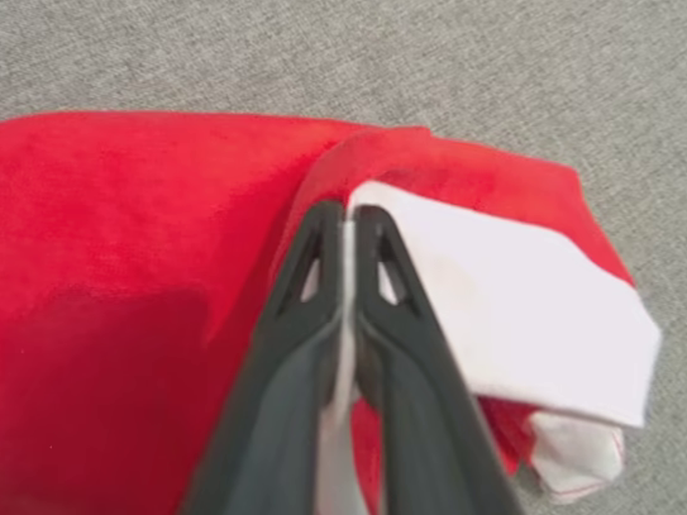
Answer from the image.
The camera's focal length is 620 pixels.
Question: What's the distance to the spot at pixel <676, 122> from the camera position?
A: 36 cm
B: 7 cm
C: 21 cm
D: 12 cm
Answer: C

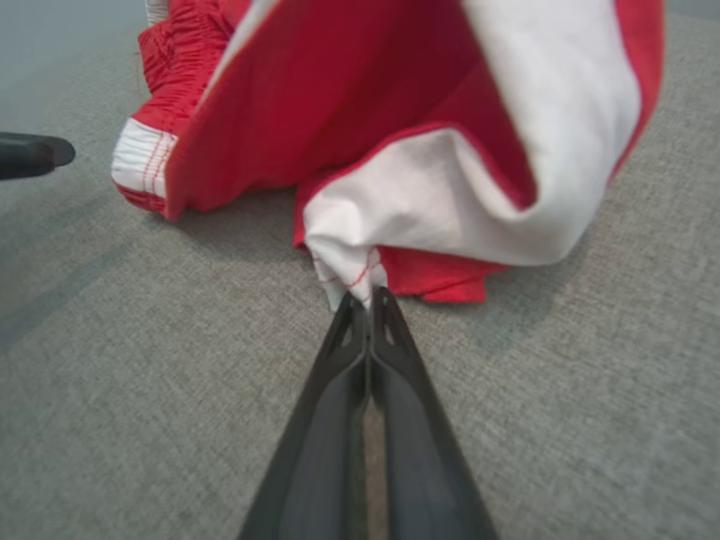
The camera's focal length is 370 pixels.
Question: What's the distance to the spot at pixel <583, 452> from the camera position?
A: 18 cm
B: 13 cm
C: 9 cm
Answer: C

